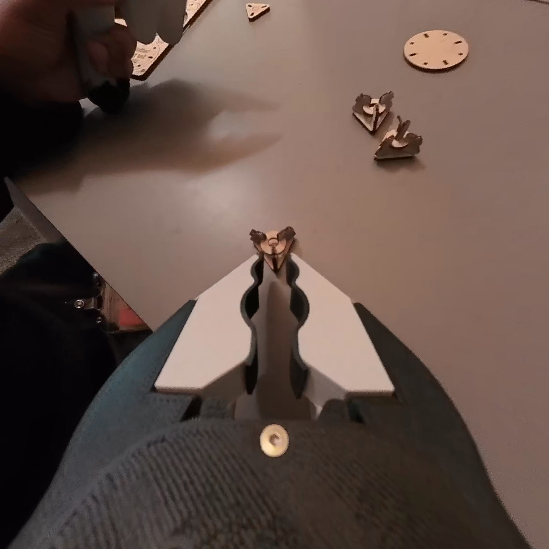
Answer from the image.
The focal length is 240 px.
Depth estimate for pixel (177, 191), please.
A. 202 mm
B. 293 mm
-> A
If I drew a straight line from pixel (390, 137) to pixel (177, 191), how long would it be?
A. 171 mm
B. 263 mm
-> A
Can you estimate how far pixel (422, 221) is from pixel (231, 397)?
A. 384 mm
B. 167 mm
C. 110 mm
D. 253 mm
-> B
